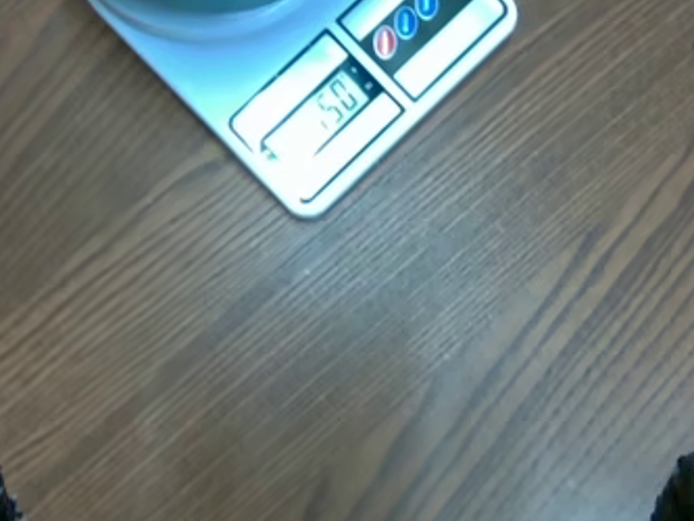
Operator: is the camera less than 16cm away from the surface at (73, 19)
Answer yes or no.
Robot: No.
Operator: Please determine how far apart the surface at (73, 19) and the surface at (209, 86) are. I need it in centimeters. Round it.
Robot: As the crow flies, the surface at (73, 19) to the surface at (209, 86) is 9cm.
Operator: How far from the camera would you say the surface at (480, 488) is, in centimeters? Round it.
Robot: The photo places the surface at (480, 488) at a depth of 32cm.
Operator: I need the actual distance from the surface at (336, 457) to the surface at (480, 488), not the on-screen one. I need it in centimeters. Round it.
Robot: The surface at (336, 457) and the surface at (480, 488) are 7cm apart.
